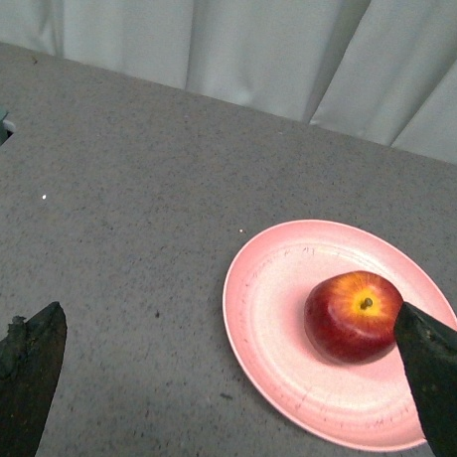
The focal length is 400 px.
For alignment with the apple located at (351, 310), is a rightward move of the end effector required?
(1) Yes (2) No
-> 1
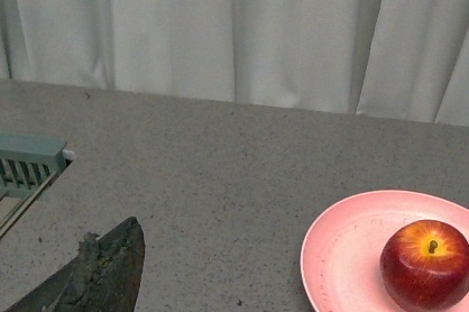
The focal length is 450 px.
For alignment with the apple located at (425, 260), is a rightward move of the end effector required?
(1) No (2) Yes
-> 2
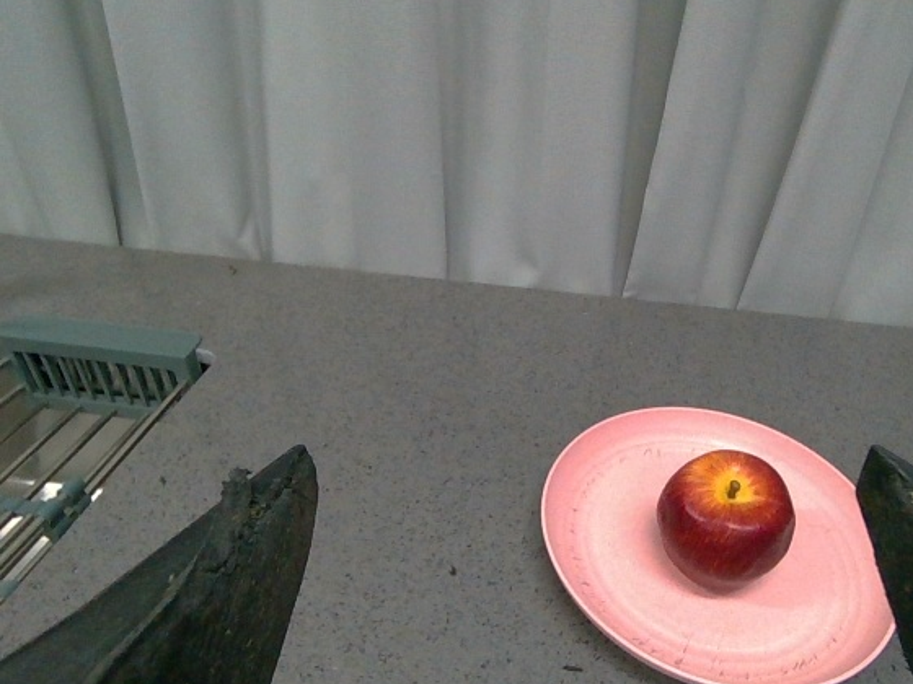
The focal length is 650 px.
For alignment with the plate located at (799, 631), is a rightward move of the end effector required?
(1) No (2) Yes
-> 2
